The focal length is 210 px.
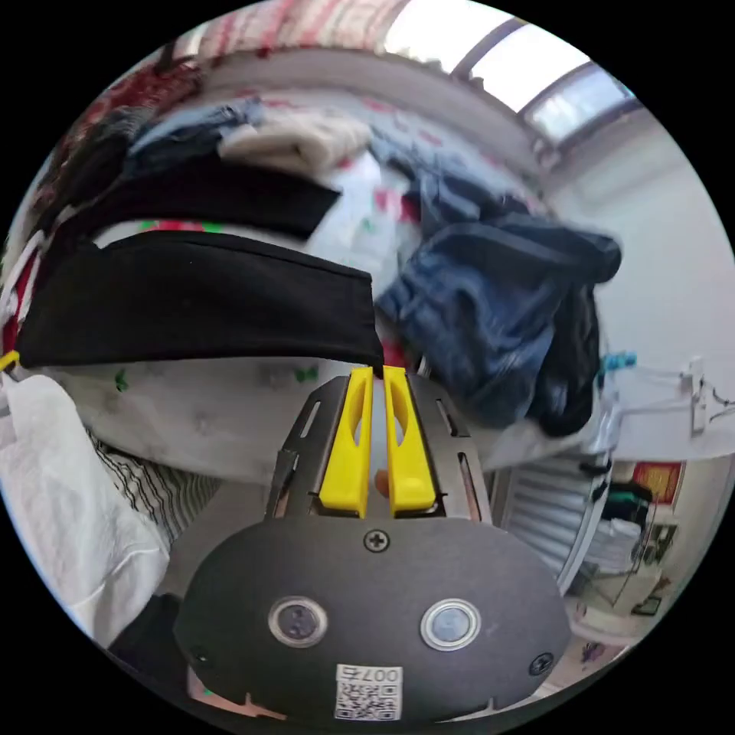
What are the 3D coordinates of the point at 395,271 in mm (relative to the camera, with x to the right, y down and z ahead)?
(56, -200, 388)

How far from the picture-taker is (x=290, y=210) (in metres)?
0.336

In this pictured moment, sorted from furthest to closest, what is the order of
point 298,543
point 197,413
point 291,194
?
1. point 291,194
2. point 197,413
3. point 298,543

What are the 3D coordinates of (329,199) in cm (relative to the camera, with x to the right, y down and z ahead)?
(-8.1, -38.1, 37.4)

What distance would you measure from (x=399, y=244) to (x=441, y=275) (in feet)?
0.440

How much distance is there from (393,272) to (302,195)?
0.876ft

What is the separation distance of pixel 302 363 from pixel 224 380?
116 mm

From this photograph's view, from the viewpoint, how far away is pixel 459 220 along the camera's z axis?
1.279 feet

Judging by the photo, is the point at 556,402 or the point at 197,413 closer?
the point at 197,413

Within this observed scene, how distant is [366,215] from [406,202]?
150 millimetres

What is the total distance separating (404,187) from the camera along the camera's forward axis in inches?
18.16

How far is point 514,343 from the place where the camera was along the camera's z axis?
0.979ft

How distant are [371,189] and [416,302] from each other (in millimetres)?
360

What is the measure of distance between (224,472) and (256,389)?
0.422ft

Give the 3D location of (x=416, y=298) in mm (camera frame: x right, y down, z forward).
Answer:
(82, -125, 338)

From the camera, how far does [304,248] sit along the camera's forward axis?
0.337 metres

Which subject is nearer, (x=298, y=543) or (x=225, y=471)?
(x=298, y=543)

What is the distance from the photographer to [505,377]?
28.8 cm

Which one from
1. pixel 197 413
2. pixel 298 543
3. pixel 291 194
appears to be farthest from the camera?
pixel 291 194

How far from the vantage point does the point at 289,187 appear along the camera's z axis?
1.137 feet

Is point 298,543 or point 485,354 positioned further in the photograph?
point 485,354

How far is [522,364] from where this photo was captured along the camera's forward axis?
10.92 inches

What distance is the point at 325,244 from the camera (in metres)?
0.351
